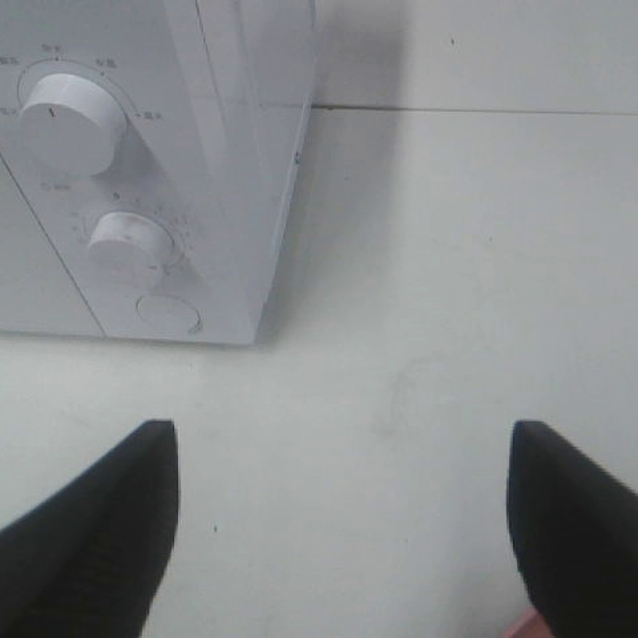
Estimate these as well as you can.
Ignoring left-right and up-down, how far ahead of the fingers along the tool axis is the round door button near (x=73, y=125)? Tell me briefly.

Roughly 16.0 centimetres.

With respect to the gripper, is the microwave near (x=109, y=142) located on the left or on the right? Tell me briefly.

Should be left.

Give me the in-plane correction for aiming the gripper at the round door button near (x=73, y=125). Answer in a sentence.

Correction is 9.9 centimetres left and 4.1 centimetres up.

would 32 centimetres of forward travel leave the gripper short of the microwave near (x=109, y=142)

No

